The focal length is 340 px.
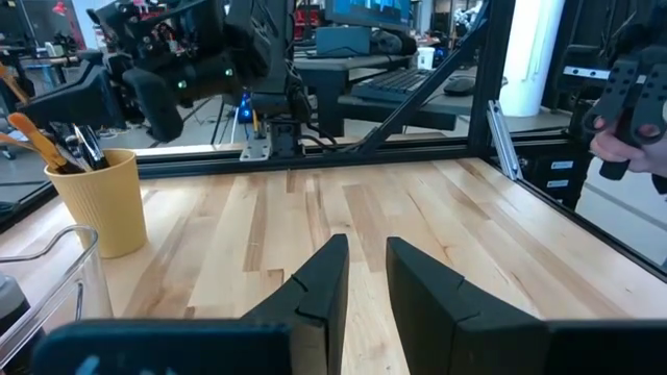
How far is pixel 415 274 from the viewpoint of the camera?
7.7cm

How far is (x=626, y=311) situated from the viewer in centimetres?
28.9

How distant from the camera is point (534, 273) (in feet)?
1.110

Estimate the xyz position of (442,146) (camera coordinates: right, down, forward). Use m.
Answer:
(0.203, -0.085, 0.647)

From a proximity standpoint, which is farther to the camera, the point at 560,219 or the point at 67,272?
the point at 560,219

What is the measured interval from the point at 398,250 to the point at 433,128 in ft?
2.464

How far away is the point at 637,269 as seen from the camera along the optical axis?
33.9cm

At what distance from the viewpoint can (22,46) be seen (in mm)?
3109

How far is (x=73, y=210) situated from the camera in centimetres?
35.4

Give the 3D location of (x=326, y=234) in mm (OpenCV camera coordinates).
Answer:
(-12, 54, 410)

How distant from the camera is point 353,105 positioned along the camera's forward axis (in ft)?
2.827

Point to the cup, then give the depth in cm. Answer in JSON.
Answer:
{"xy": [100, 203], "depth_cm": 35.4}

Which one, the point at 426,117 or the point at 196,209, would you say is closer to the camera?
the point at 196,209

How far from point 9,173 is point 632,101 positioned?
385.7 cm

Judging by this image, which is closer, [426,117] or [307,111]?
[307,111]

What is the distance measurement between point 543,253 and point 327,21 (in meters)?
0.902

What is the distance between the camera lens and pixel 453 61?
1.835ft

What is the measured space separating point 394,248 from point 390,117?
1.758 ft
